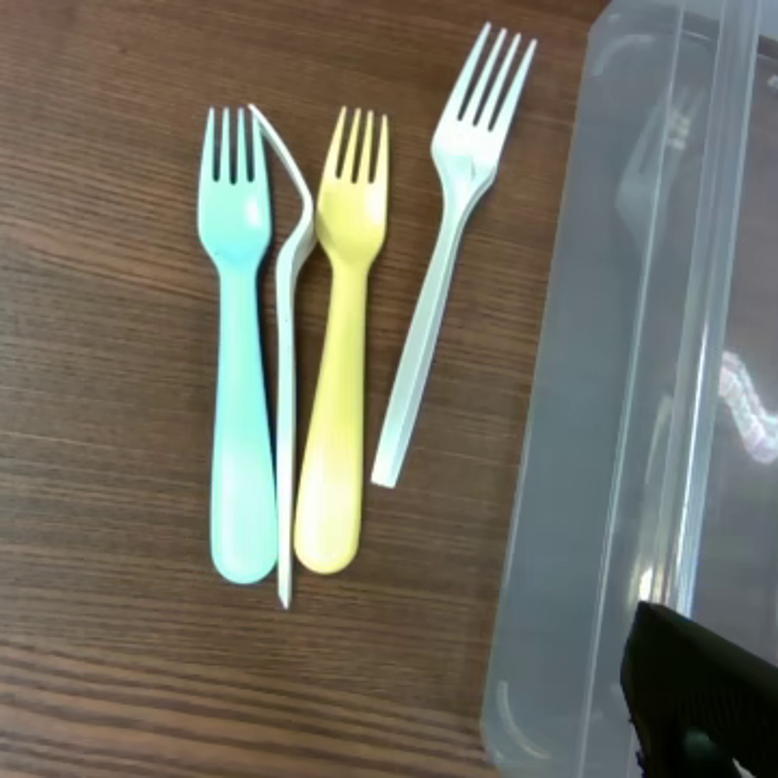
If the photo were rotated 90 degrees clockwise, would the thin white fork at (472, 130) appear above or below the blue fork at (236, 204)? Below.
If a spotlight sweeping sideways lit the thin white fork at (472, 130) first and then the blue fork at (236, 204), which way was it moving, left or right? Left.
